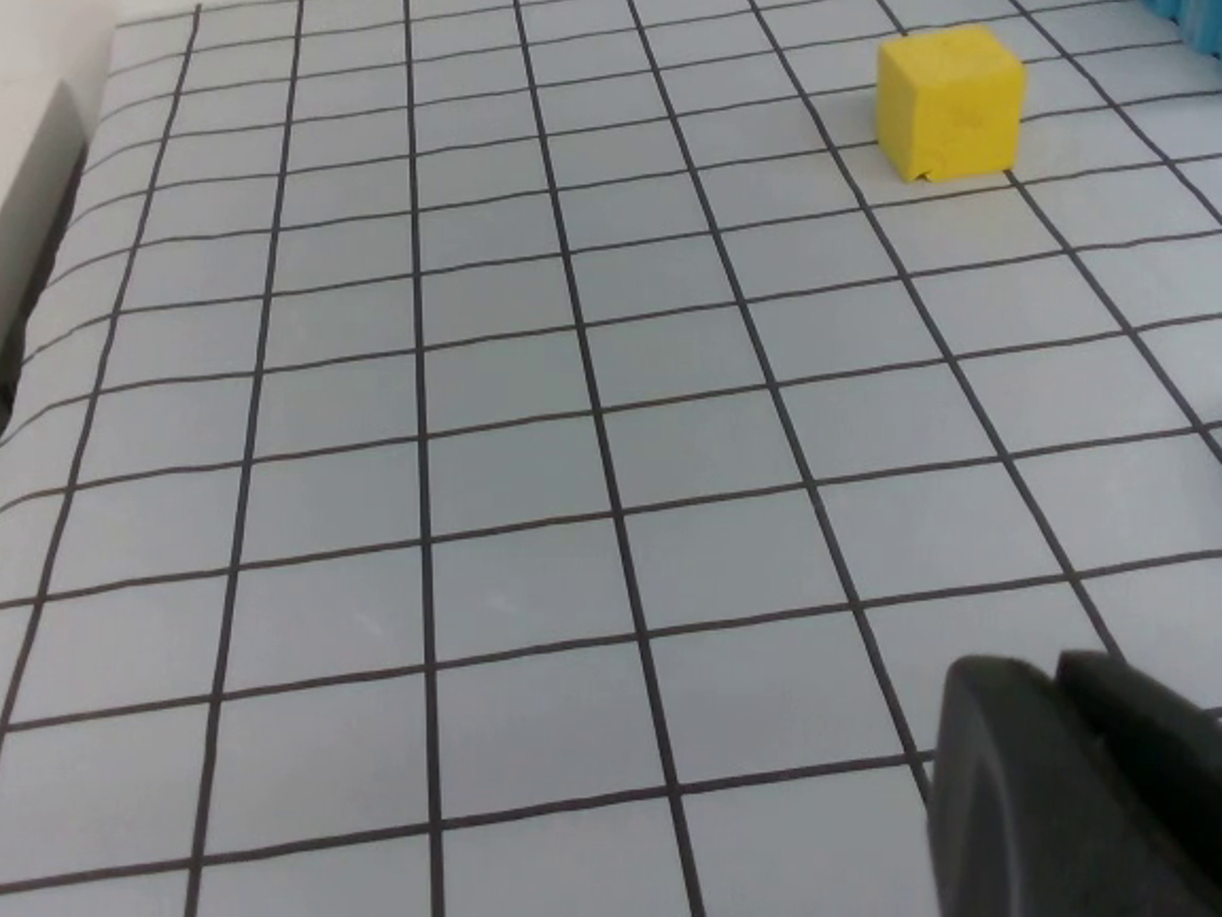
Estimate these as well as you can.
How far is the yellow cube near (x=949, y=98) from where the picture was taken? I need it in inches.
15.8
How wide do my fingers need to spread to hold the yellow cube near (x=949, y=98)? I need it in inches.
1.8
